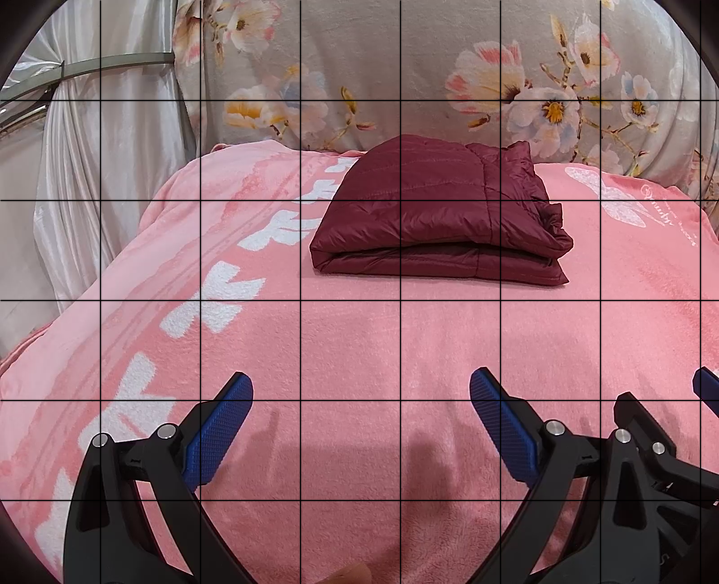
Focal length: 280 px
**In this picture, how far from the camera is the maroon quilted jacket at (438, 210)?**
About 21.8 cm from the camera.

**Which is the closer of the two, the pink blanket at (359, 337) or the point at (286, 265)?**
It's the pink blanket at (359, 337).

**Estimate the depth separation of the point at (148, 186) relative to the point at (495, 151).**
It's 18.3 cm deeper.

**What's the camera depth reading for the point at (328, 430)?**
Estimated at 14.3 cm.

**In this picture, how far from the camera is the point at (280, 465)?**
Around 12.6 cm.

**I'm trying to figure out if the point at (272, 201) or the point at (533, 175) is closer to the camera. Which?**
That's the point at (533, 175).

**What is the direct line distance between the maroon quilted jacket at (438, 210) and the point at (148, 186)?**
It's about 65.1 cm.

